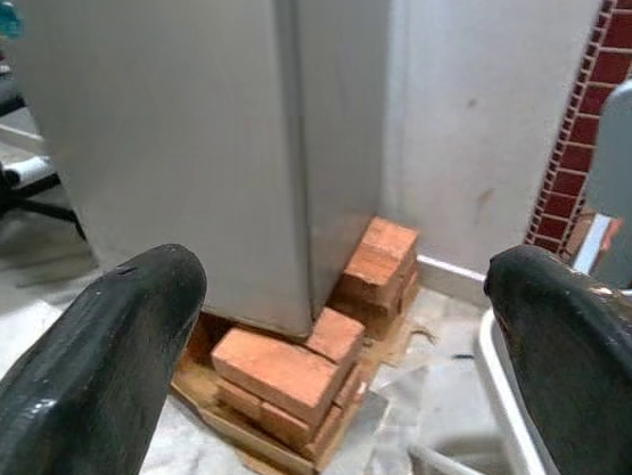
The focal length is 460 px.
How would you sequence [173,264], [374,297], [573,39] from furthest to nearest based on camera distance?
[374,297], [573,39], [173,264]

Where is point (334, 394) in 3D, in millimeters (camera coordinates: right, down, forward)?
(31, 278, 806)

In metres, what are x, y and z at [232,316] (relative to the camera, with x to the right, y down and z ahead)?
(-0.150, 0.141, 0.818)

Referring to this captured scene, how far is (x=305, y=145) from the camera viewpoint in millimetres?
578

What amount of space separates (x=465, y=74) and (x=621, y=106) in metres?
0.330

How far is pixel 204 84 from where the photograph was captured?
53.1 centimetres

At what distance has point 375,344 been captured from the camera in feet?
3.335

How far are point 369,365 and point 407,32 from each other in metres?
0.663

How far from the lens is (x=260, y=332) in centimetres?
82.3

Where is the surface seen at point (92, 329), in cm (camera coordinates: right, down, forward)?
(-3.2, 1.3, 6.4)

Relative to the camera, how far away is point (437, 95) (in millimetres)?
861

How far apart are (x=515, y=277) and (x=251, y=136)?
49.1 cm

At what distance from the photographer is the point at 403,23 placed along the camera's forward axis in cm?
81.7

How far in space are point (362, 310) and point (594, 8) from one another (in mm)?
655

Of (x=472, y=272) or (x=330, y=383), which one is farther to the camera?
(x=472, y=272)

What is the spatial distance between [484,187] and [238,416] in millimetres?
660

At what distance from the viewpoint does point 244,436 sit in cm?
81.9

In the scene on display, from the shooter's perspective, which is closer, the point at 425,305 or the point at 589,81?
the point at 589,81

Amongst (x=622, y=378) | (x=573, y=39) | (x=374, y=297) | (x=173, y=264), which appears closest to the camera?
(x=622, y=378)

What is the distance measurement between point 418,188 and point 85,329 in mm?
975

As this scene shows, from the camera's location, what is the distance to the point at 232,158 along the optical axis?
0.584m

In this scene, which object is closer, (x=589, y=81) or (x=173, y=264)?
(x=173, y=264)

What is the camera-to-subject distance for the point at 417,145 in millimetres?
939
